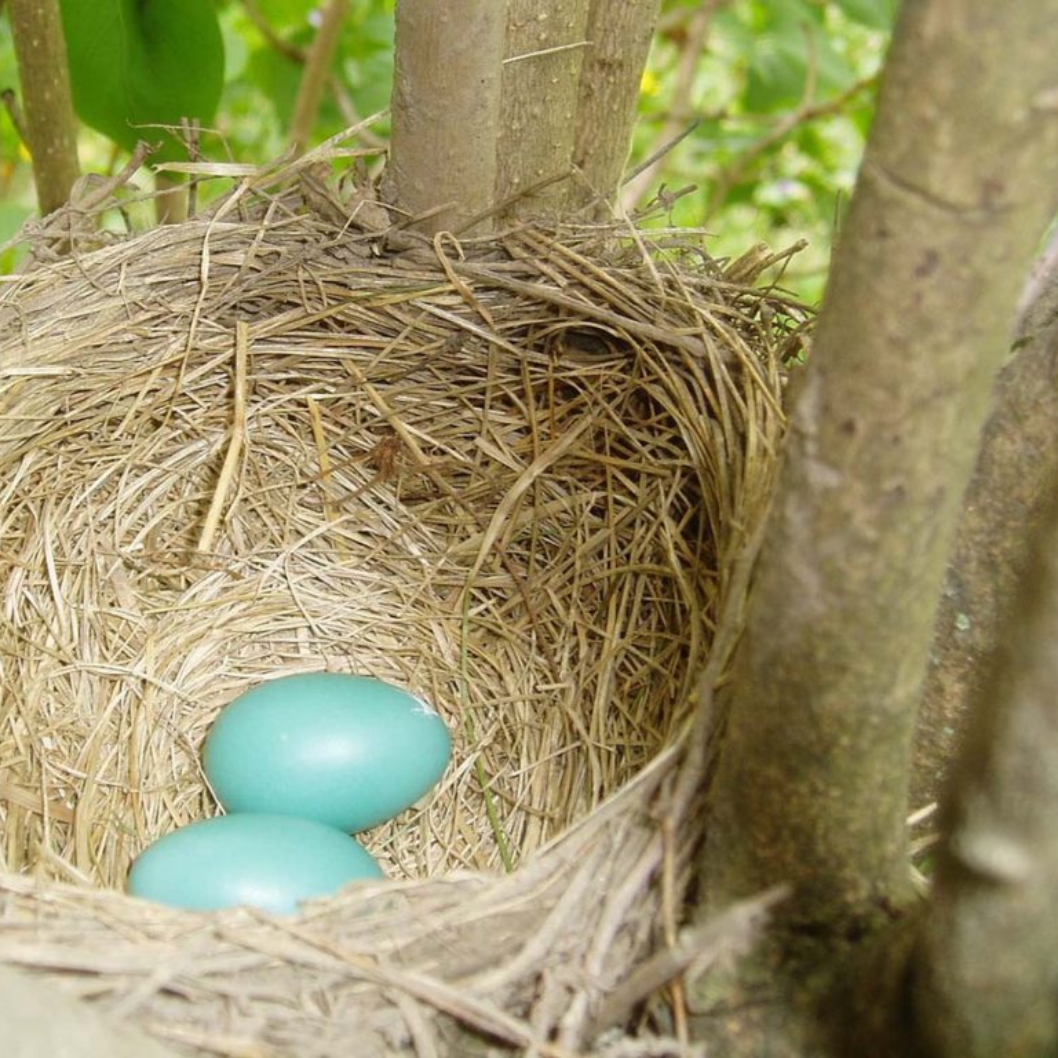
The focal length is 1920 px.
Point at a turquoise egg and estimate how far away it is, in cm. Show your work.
Pixel: (250, 864)
Edges: (128, 875), (371, 858)
Size in the image = sqrt((371 - 128)^2 + (875 - 858)^2) = 244 px
Actual size: about 3.0 cm
Distance from the camera = focal length * actual size / size in the image = 1920 * 3.0 / 244 = 23.6 cm
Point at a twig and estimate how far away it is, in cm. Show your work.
Pixel: (234, 442)
Edges: (207, 551), (247, 324)
Size in the image = sqrt((247 - 207)^2 + (551 - 324)^2) = 230 px
Actual size: about 3.3 cm
Distance from the camera = focal length * actual size / size in the image = 1920 * 3.3 / 230 = 27.5 cm
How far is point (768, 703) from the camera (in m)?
0.19
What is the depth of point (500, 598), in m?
0.28
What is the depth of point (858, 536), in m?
0.18
